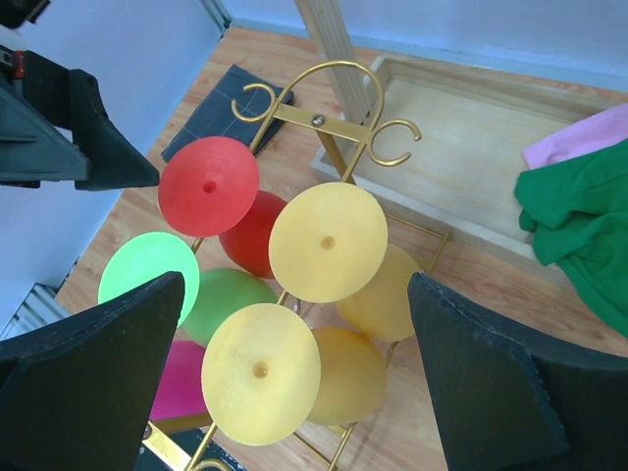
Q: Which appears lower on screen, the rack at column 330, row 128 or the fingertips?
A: The fingertips.
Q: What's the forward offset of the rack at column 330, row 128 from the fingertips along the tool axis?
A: 143 millimetres.
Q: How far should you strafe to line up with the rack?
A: Right by 19 millimetres.
